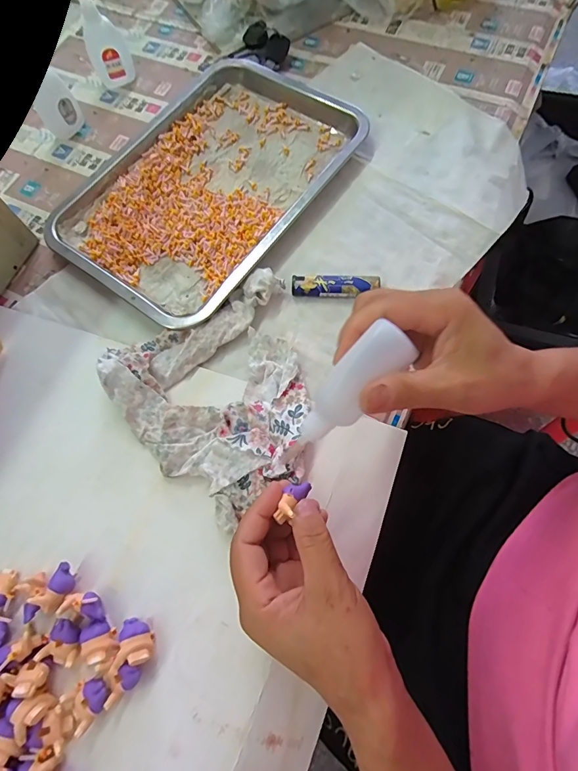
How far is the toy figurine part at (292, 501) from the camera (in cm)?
26.6
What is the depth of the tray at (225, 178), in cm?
41.9
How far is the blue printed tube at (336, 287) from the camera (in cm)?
36.9
